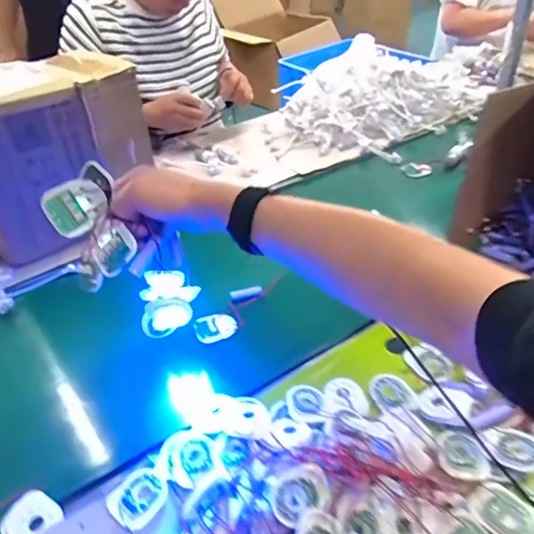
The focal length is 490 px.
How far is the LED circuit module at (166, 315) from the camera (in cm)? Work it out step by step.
Opposite edges: (141, 318), (192, 318)
Real size ≈ 5.9 cm
Size in the image = 192 − 141 = 51 px
Depth = focal length × real size / size in the image = 490 × 5.9 / 51 = 56.7 cm
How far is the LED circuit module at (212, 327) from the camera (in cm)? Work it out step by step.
Opposite edges: (195, 334), (236, 321)
Real size ≈ 6.2 cm
Size in the image = √((236 − 195)² + (334 − 321)²) = 43 px
Depth = focal length × real size / size in the image = 490 × 6.2 / 43 = 70.7 cm
